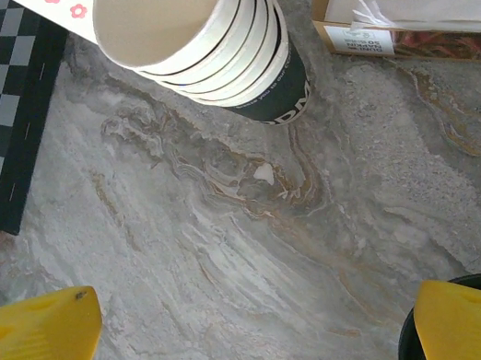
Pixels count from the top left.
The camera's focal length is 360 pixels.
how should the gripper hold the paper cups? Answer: Gently, without crushing the sides.
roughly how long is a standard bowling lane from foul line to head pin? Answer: It's about 60 feet, or roughly 18.3 meters.
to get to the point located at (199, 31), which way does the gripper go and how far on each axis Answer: Left by 2.5 cm, up by 5.7 cm, forward by 10.5 cm.
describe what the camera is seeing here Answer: A gray, brown-veined marble-look surface with a stack of paper cups near the top, part of a box at the top right, a black-edged checkered item at the left, and yellow gripper fingertips in the bottom corners.
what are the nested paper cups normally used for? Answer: They're normally used for serving drinks, often hot ones like coffee.
